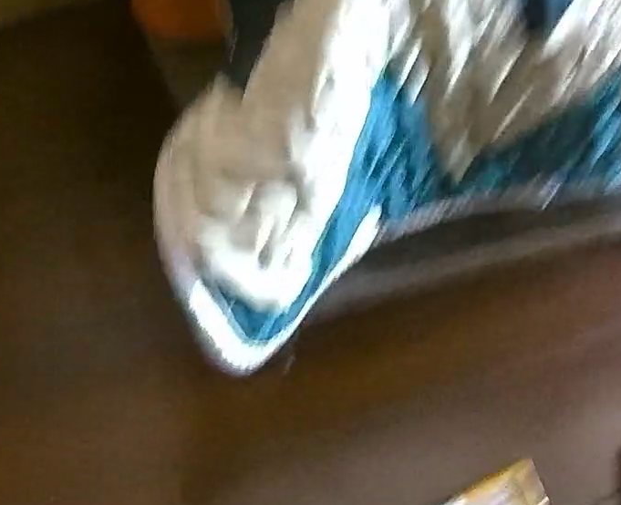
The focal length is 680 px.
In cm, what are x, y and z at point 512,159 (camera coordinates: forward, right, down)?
(36.5, 11.2, -5.3)

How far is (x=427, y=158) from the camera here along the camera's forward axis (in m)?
0.346

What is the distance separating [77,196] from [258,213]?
403 millimetres

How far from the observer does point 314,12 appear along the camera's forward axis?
0.763ft

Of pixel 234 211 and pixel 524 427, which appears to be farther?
pixel 524 427

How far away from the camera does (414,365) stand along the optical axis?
0.570 m

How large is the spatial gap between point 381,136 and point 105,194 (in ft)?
1.258

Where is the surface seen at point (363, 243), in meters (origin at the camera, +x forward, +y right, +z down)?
(0.365, 0.028, -0.005)

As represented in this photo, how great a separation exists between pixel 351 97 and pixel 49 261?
15.81 inches

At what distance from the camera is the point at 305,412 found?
53.1 cm

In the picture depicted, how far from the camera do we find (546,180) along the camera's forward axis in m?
0.395

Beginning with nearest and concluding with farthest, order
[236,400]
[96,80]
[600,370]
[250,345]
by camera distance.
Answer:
[250,345], [236,400], [600,370], [96,80]

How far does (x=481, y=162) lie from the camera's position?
365 millimetres

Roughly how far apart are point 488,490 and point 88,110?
20.31 inches

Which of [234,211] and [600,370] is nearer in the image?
[234,211]

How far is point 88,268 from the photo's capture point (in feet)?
1.862

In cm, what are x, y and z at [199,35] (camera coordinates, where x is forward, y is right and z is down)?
(56.4, -8.9, -18.9)

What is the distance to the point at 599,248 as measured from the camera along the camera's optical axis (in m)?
0.682

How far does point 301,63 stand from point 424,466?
0.383m

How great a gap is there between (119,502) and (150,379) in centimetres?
10.2

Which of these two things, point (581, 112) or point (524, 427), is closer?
point (581, 112)

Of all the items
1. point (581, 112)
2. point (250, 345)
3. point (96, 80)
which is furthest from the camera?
point (96, 80)

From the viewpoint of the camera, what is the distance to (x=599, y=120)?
34.0 cm
